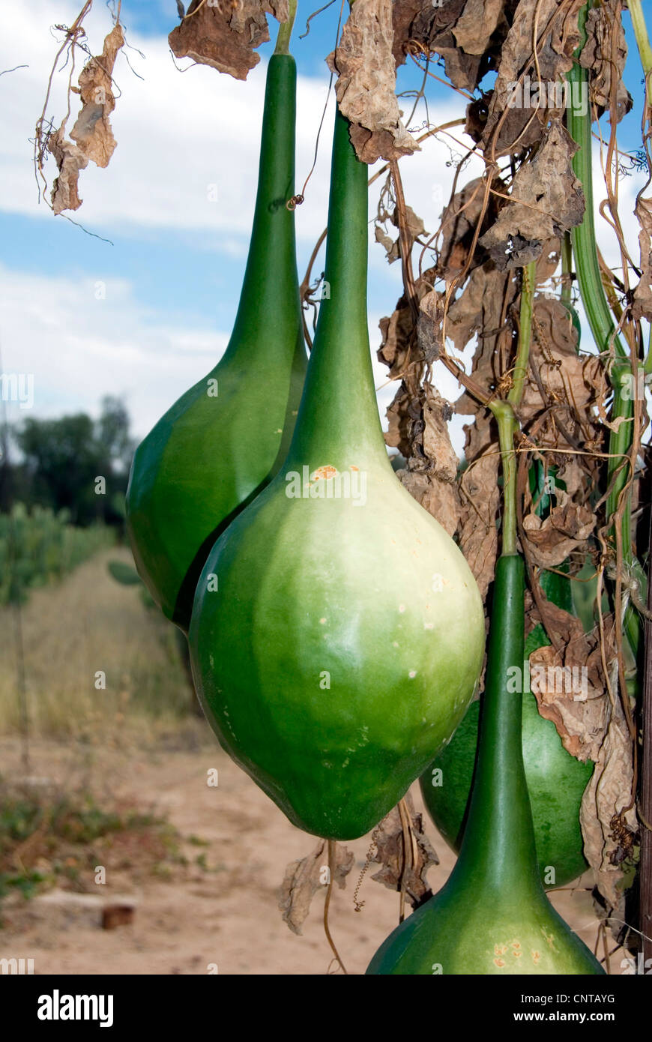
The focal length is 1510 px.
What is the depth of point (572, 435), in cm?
88.6
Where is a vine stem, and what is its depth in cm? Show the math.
Location: (508, 471)
Opposite edges: (504, 402), (510, 555)
Size in the image = √((510 - 504)² + (555 - 402)²) = 153 px
True size ≈ 8.4 cm
Depth = focal length × true size / size in the image = 1510 × 8.4 / 153 = 82.9 cm
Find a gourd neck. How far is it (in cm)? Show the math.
Location: (342, 333)
Opposite edges: (339, 111), (339, 467)
Size in the image = 467 - 111 = 356 px
True size ≈ 17.7 cm
Depth = focal length × true size / size in the image = 1510 × 17.7 / 356 = 75.1 cm
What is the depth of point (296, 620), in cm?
69.5
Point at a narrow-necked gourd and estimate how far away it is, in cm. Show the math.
Location: (336, 587)
Opposite edges: (330, 836), (346, 123)
Size in the image = √((346 - 330)² + (836 - 123)²) = 713 px
True size ≈ 33.8 cm
Depth = focal length × true size / size in the image = 1510 × 33.8 / 713 = 71.6 cm
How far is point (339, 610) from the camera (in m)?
0.693
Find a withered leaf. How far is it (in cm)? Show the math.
Location: (611, 807)
Opposite edges: (608, 902), (617, 702)
Size in the image = √((617 - 608)² + (902 - 702)²) = 200 px
True size ≈ 11.3 cm
Depth = focal length × true size / size in the image = 1510 × 11.3 / 200 = 85.3 cm
